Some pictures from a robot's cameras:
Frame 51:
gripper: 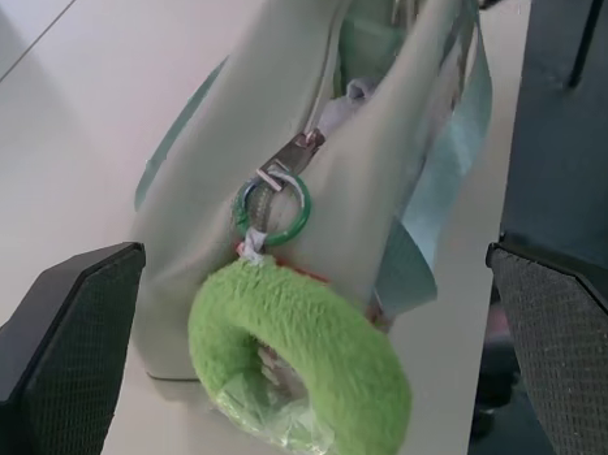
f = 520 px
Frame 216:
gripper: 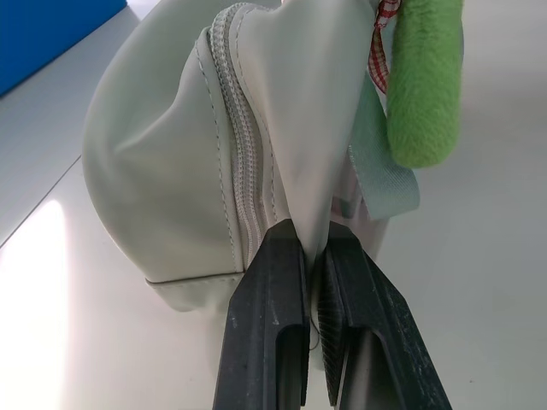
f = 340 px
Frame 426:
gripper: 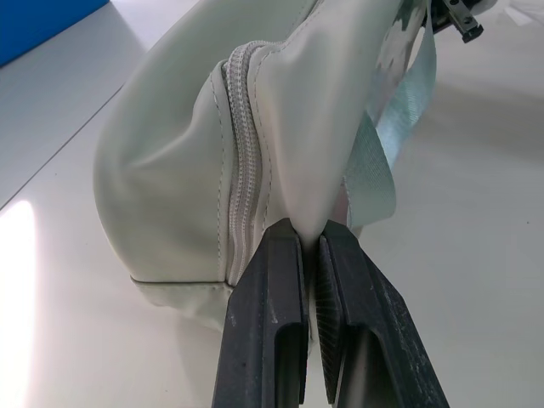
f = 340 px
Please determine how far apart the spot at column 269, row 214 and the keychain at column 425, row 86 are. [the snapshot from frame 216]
5.6cm.

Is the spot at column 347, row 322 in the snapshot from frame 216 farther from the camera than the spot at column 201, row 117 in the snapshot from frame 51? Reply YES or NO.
NO.

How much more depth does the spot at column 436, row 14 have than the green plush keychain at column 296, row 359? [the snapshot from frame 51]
7.1cm.

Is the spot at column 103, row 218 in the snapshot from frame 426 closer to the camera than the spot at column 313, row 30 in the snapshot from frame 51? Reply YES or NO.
YES.

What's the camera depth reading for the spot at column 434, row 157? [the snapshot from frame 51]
19.5cm.

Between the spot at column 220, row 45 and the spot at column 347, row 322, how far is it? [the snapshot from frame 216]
7.7cm.

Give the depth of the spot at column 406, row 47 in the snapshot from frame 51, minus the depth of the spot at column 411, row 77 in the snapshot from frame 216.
11.1cm.

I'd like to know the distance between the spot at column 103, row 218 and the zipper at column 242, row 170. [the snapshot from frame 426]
5.4cm.

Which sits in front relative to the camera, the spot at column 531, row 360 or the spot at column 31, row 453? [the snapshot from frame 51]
The spot at column 31, row 453.

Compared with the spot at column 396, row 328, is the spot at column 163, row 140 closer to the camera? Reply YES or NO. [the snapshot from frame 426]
NO.

